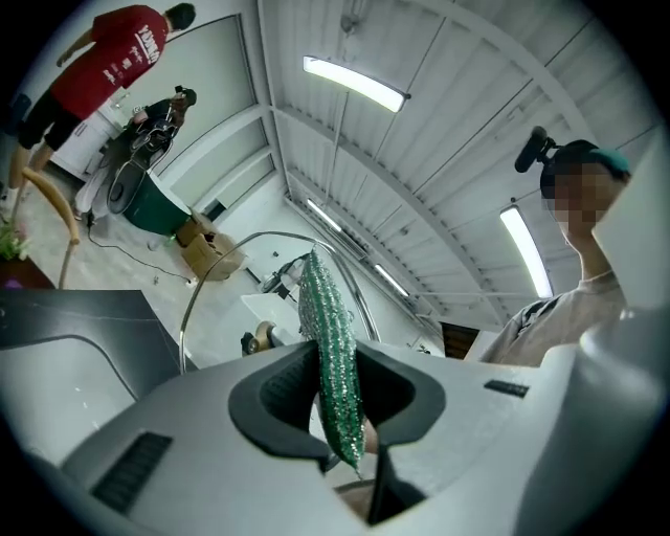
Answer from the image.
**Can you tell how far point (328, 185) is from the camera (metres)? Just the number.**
3.05

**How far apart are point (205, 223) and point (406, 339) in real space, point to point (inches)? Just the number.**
247

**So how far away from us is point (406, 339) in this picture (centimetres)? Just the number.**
473

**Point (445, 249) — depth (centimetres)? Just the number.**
227

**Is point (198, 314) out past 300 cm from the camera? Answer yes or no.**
No

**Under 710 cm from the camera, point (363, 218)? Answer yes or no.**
Yes

